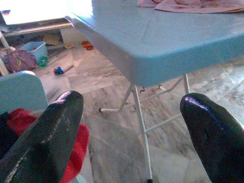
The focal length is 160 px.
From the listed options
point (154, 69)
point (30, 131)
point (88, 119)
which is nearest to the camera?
point (30, 131)

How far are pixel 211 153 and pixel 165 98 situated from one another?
1.15m

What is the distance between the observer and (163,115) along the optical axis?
1.04m

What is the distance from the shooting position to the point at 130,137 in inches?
36.16

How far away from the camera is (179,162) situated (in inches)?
31.50

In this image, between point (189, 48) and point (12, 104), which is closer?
point (189, 48)

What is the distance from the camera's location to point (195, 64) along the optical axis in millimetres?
216

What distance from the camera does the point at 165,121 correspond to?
2.764ft

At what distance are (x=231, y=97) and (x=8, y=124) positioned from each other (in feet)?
4.45

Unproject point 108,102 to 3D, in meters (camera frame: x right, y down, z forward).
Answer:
(-0.118, 0.088, 1.168)

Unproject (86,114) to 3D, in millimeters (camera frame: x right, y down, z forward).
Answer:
(-255, 167, 1076)

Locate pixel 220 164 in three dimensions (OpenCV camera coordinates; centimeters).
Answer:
(4.0, 3.1, 6.3)

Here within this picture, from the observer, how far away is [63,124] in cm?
6.9

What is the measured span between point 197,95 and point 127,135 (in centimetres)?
88.3

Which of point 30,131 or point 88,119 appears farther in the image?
point 88,119

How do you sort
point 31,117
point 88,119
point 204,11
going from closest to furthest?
point 31,117 → point 204,11 → point 88,119

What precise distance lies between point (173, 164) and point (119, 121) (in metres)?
0.41

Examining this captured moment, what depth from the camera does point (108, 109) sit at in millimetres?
1068

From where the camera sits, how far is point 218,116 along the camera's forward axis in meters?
0.07

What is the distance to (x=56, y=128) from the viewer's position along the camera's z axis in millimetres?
62

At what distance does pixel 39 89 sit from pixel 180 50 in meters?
0.35

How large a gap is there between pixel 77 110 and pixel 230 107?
1270mm

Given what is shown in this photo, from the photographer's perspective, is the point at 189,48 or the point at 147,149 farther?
the point at 147,149
